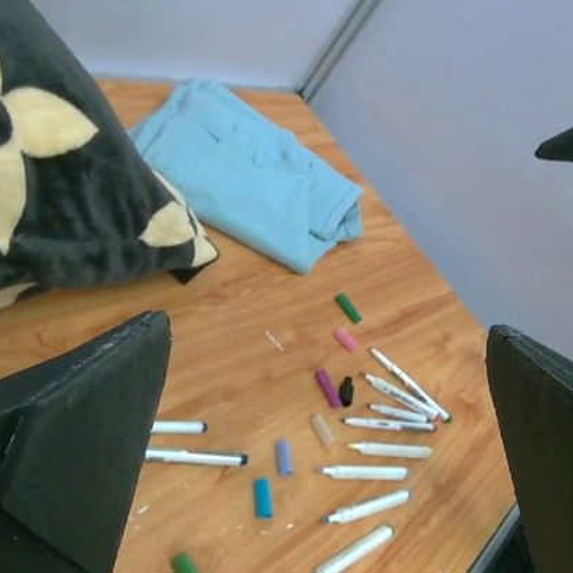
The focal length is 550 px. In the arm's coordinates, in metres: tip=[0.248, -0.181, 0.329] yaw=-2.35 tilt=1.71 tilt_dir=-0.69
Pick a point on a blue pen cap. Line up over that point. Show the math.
Blue pen cap: at (261, 485)
Spot straight below the gripper: below the image
Offset right in the image ≈ 0.124 m
Offset up in the image ≈ 0.122 m
Image right, in the arm's axes = (cos(yaw), sin(yaw)) = (cos(-2.35), sin(-2.35)) = (-0.703, -0.711)
Image up, in the arm's axes = (-sin(yaw), cos(yaw)) = (0.711, -0.703)
Move = offset right * image right + offset up * image up = 0.124 * (-0.703, -0.711) + 0.122 * (0.711, -0.703) = (0.000, -0.174) m
New position = tip + move = (0.248, -0.181) + (0.000, -0.174) = (0.248, -0.355) m
Length of the move = sqrt(0.000^2 + (-0.174)^2) = 0.174 m
Lined up to begin with (within 0.02 m)? 0.174 >= 0.02, so no
